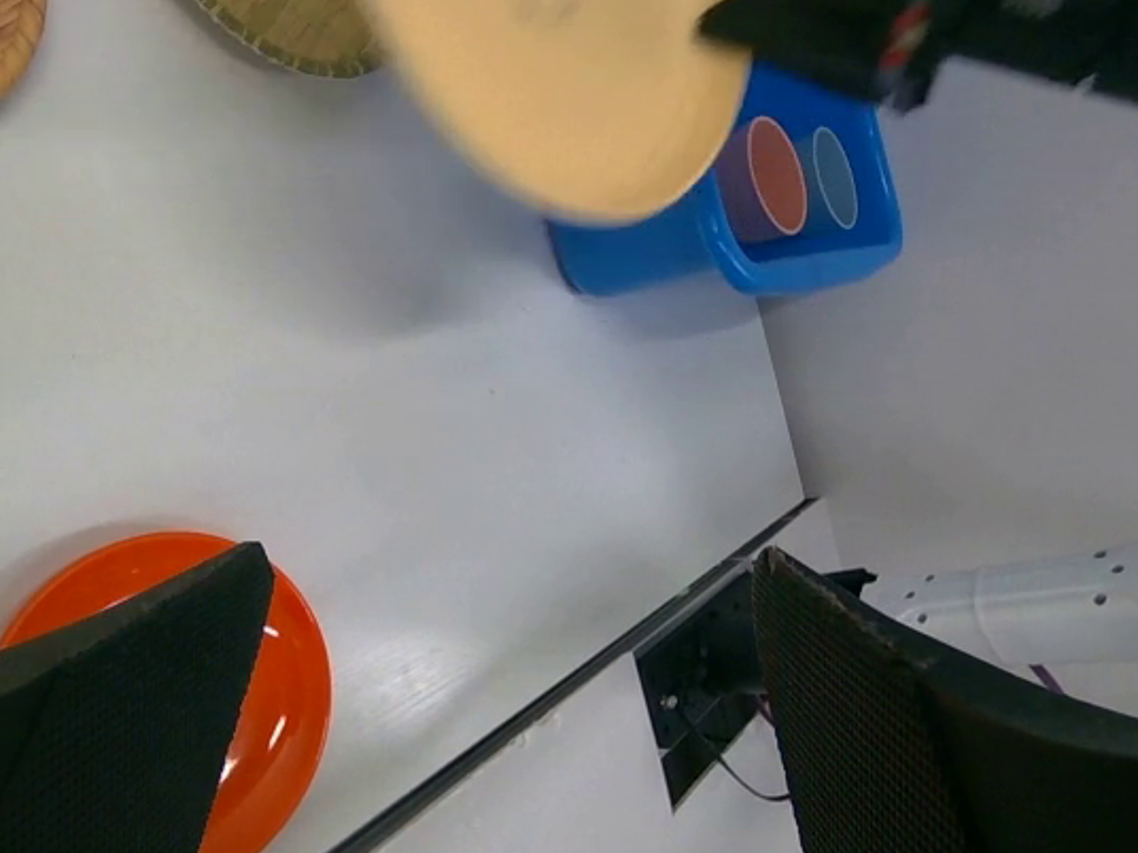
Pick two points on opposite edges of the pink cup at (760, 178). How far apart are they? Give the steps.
Physical size ≈ 7.9 cm
Endpoints: (747, 124), (775, 235)
Size in pixels = √((775 - 747)² + (235 - 124)²) = 114 px
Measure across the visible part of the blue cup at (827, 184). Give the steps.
Physical size ≈ 8.8 cm
Endpoints: (822, 127), (832, 231)
Size in pixels = √((832 - 822)² + (231 - 127)²) = 104 px
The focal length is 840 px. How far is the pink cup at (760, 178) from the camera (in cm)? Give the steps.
Depth = focal length · physical size / size in pixels = 840 · 7.9 / 114 = 58.2 cm
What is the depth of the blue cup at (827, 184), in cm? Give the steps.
Depth = focal length · physical size / size in pixels = 840 · 8.8 / 104 = 71.1 cm
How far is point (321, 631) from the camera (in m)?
0.423
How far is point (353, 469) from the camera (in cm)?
45.1
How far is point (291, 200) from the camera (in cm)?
44.4
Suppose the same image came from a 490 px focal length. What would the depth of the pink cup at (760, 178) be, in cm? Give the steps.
Depth = focal length · physical size / size in pixels = 490 · 7.9 / 114 = 34.0 cm
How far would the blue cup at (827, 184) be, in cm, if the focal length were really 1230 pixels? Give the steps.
Depth = focal length · physical size / size in pixels = 1230 · 8.8 / 104 = 104.1 cm
